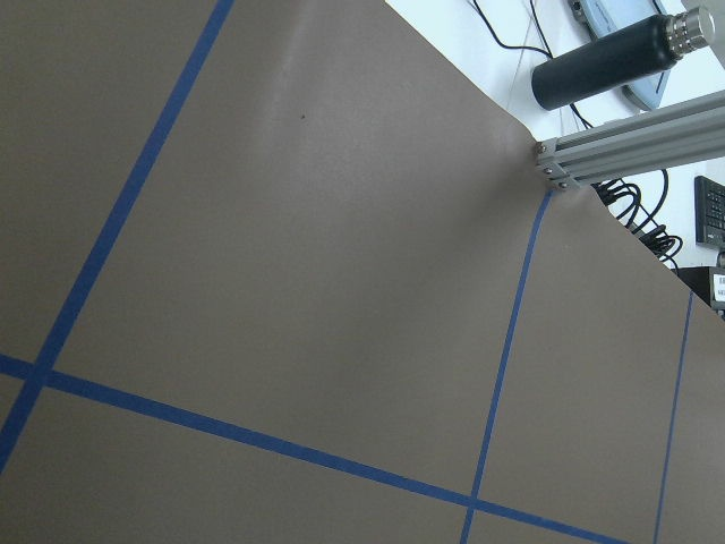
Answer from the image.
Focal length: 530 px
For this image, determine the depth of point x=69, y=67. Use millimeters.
Somewhere near 329 millimeters.
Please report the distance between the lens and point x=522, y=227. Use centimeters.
The depth is 59 centimeters.
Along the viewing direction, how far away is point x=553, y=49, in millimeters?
Roughly 834 millimeters from the viewpoint.
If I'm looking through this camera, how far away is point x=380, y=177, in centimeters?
That's 47 centimeters.
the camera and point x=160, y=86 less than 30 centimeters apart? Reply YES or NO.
NO
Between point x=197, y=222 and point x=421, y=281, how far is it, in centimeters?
It comes to 22 centimeters.
